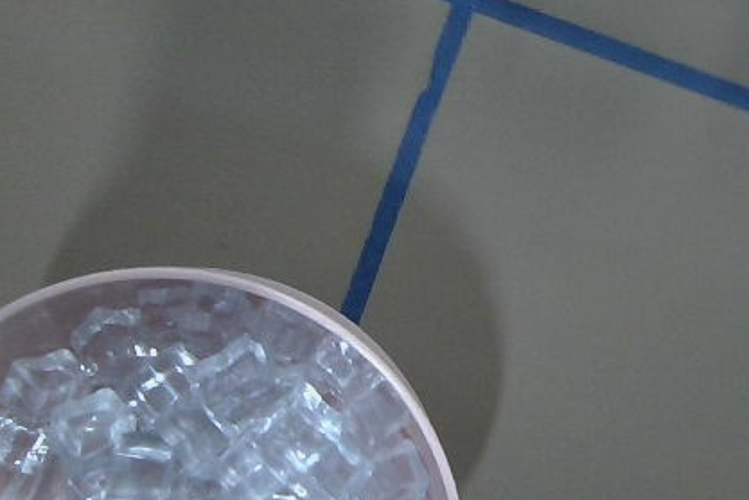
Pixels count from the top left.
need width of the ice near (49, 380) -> 2.1 cm
